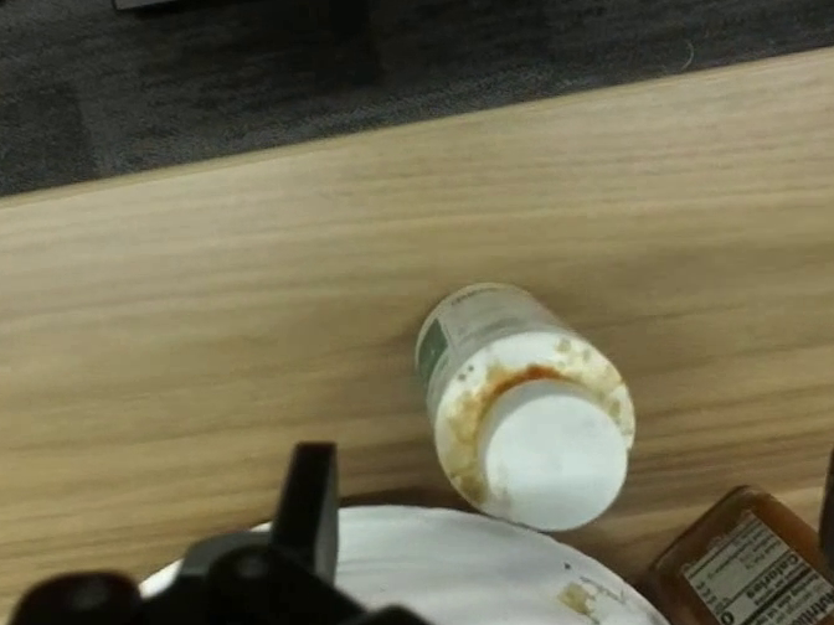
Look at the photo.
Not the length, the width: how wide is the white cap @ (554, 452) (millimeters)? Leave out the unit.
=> 28
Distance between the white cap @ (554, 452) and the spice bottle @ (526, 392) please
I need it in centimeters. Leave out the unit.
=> 1.2
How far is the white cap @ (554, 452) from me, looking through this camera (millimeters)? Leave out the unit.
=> 167
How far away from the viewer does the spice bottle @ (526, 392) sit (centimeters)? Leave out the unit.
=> 17.1
